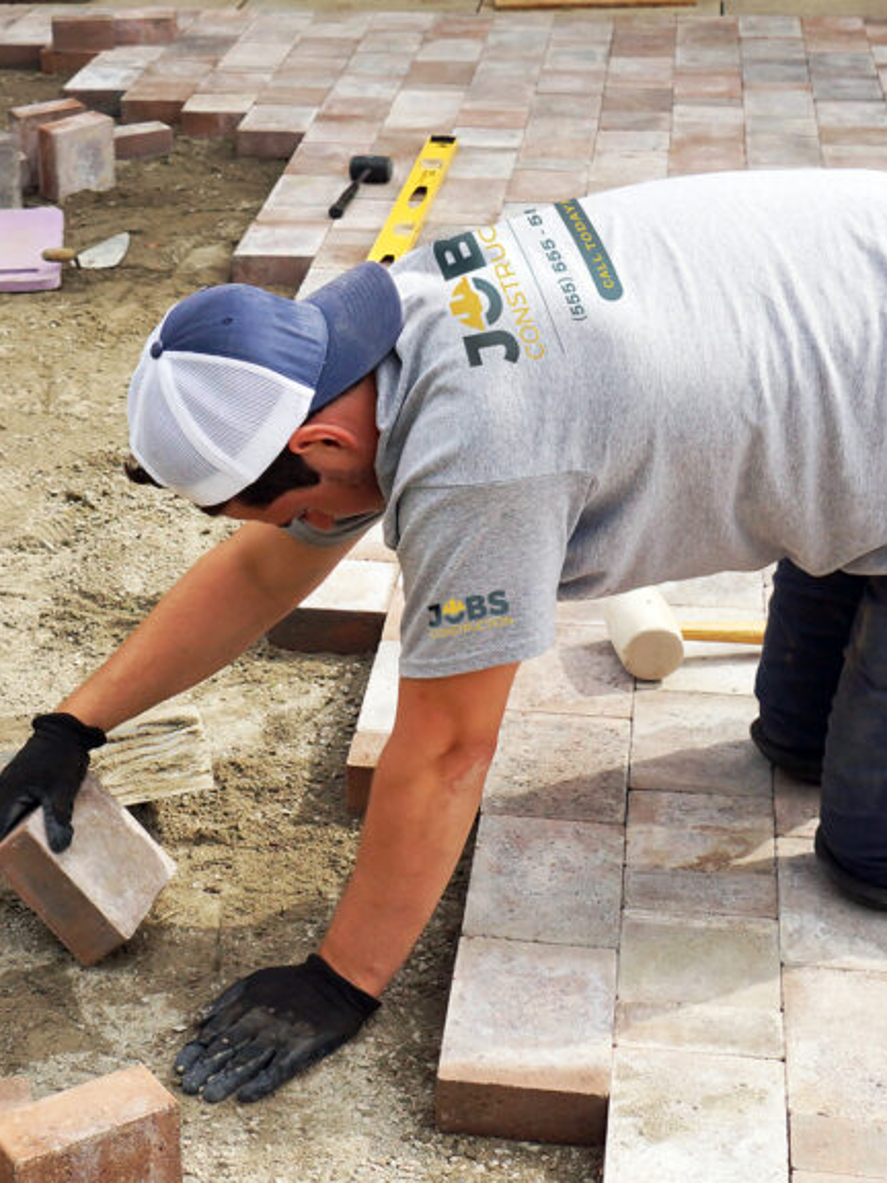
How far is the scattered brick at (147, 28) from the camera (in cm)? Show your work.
Edge pixels: (114, 26), (179, 26)
True span: about 30.4 cm
Span in the image = 179 - 114 = 65 px
Focal length: about 1800 px
Distance = focal length * true span / span in the image = 1800 * 30.4 / 65 = 841.8 cm
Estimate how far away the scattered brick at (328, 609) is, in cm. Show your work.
Edge pixels: (270, 631), (382, 631)
True span: about 26.1 cm
Span in the image = 382 - 270 = 112 px
Distance = focal length * true span / span in the image = 1800 * 26.1 / 112 = 419.5 cm
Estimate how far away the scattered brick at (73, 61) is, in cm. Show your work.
Edge pixels: (41, 55), (94, 58)
True span: about 24.5 cm
Span in the image = sqrt((94 - 41)^2 + (58 - 55)^2) = 53 px
Distance = focal length * true span / span in the image = 1800 * 24.5 / 53 = 832.1 cm
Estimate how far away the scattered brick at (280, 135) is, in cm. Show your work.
Edge pixels: (234, 131), (306, 131)
True span: about 28.7 cm
Span in the image = 306 - 234 = 72 px
Distance = focal length * true span / span in the image = 1800 * 28.7 / 72 = 717.5 cm
